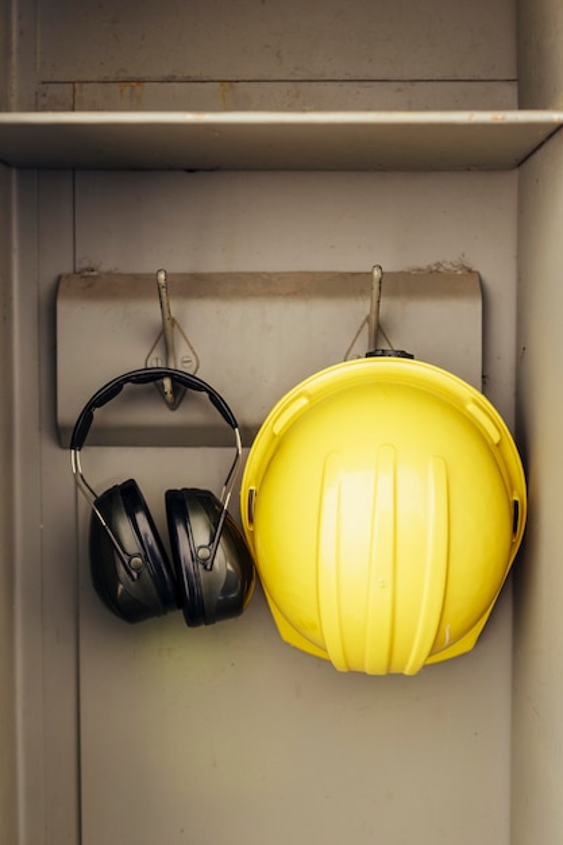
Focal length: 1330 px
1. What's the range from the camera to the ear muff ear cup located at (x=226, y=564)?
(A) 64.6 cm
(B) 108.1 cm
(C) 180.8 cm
(B) 108.1 cm
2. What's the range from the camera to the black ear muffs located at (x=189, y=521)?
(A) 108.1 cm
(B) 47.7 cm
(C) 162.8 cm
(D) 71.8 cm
(A) 108.1 cm
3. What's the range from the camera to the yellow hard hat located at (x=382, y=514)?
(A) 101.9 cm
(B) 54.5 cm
(A) 101.9 cm
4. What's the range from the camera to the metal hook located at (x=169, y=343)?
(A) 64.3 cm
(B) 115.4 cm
(B) 115.4 cm
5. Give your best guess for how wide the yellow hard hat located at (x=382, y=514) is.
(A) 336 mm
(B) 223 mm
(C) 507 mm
(B) 223 mm
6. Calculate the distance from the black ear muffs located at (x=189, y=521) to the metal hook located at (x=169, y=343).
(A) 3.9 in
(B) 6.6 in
(B) 6.6 in
